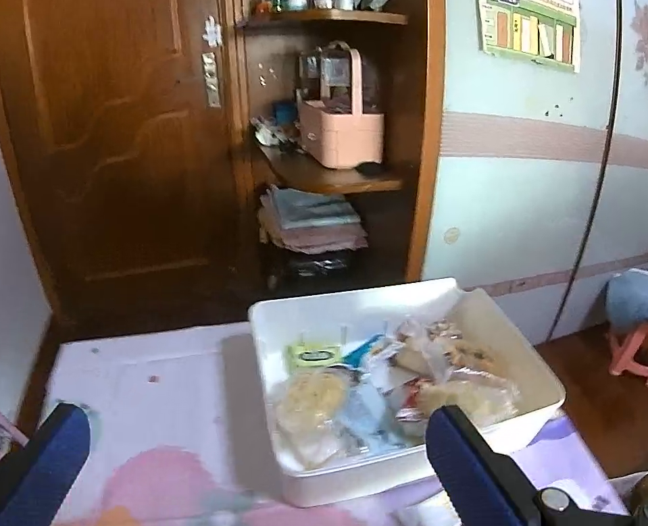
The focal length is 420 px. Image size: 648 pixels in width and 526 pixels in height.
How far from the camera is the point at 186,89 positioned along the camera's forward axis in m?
1.302

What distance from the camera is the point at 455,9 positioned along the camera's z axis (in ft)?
2.653

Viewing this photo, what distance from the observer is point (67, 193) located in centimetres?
133.1

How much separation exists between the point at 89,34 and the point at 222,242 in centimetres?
95.9

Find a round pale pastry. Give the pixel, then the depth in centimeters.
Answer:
[313,402], 40.8 centimeters

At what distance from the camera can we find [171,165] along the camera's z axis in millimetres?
1416

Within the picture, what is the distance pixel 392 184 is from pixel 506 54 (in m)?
0.477

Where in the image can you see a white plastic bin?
[390, 483]

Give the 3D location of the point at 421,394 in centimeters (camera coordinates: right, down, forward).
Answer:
(10.6, 13.5, 41.5)

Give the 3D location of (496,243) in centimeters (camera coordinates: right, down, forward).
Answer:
(53.5, -6.6, 120.3)

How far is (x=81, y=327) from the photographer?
1.549 m

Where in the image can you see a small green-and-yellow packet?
(310, 355)

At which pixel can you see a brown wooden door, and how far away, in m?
[107, 71], 1.177 m

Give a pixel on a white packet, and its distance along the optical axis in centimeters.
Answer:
(425, 520), 33.6 centimeters

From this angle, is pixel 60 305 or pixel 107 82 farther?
pixel 60 305

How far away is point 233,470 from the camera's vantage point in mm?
396

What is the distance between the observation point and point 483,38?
86.2 centimetres

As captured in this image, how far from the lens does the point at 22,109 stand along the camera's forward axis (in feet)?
3.674

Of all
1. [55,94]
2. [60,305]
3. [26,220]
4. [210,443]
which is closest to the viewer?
[210,443]

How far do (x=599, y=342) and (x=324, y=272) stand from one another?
1389mm

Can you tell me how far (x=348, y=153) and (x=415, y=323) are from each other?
632mm

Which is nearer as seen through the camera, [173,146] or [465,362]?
[465,362]

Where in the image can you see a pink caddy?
[339, 132]
